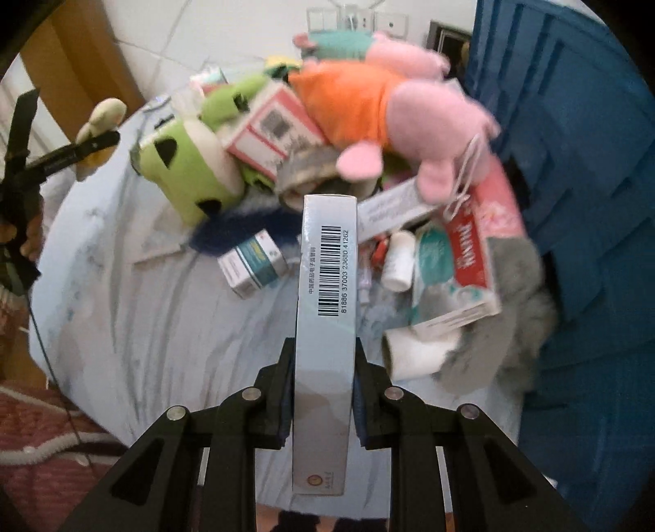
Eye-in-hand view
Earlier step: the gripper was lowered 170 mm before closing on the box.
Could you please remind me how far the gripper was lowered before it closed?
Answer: 170 mm
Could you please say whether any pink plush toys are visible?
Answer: Yes, there is pink plush near the top of the pile.
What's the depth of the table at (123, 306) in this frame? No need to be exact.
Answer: about 10 inches
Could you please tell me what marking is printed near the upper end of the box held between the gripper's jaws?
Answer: A black-and-white barcode
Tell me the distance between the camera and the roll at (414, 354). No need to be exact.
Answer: about 7 inches
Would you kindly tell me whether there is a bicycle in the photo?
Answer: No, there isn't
